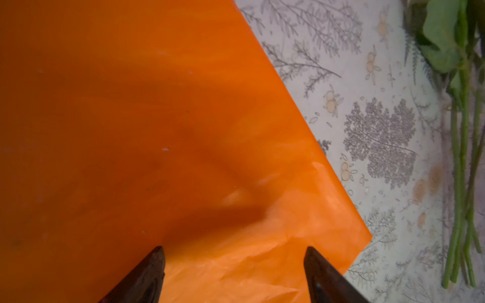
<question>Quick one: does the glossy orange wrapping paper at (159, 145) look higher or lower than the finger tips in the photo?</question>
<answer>higher</answer>
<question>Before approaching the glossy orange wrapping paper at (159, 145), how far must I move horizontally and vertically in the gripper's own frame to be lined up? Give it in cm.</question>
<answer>4.0 left, 5.2 up</answer>
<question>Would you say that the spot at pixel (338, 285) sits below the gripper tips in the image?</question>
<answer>yes</answer>
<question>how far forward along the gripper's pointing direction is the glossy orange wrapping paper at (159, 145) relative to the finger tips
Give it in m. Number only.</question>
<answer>0.024</answer>
